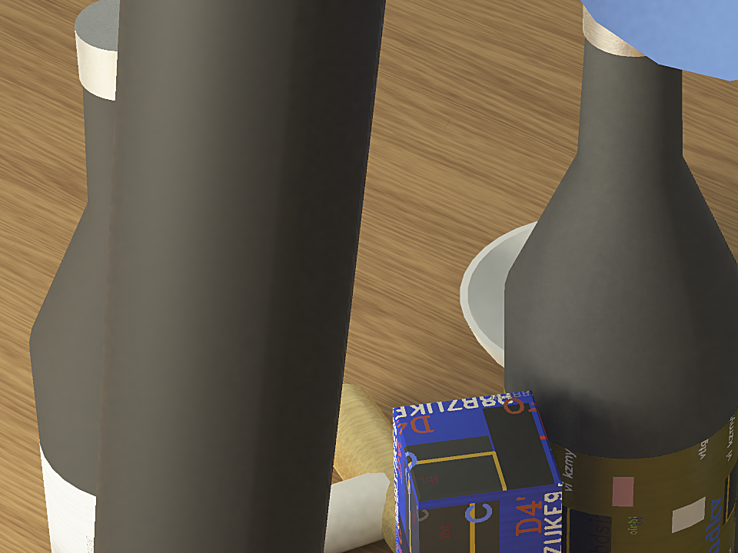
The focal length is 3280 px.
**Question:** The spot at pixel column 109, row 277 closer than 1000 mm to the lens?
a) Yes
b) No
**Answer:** a

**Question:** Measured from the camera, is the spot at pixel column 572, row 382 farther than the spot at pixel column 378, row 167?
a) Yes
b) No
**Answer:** b

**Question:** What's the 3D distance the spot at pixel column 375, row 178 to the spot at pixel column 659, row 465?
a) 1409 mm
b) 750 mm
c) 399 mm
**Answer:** c

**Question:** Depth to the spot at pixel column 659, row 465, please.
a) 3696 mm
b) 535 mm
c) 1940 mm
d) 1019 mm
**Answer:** d

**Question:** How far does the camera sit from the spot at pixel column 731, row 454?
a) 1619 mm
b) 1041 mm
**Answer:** b

